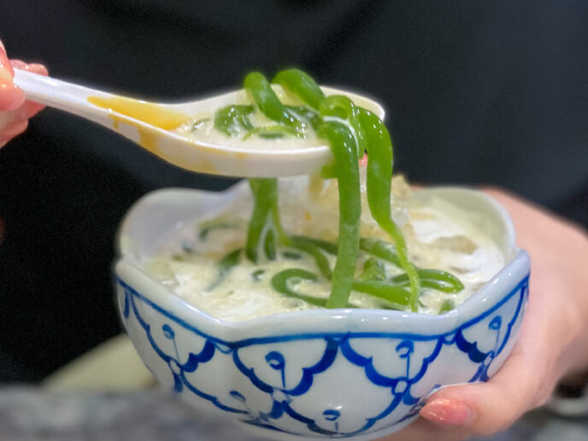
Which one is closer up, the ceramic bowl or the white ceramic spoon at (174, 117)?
ceramic bowl
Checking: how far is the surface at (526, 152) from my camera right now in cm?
46.8
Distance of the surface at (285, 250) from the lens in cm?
31.3
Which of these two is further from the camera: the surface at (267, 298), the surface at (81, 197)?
surface at (81, 197)
